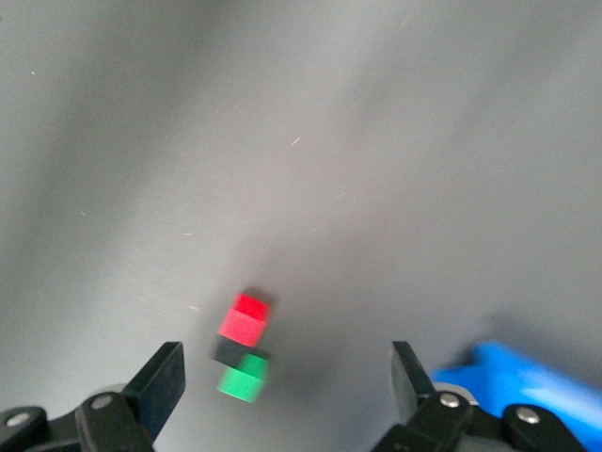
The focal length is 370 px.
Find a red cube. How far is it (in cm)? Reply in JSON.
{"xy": [245, 322], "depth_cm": 38.4}
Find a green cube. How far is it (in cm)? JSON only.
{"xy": [243, 381], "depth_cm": 39.0}
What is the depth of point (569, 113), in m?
0.35
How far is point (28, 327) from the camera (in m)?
0.40
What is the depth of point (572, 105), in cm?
34.5
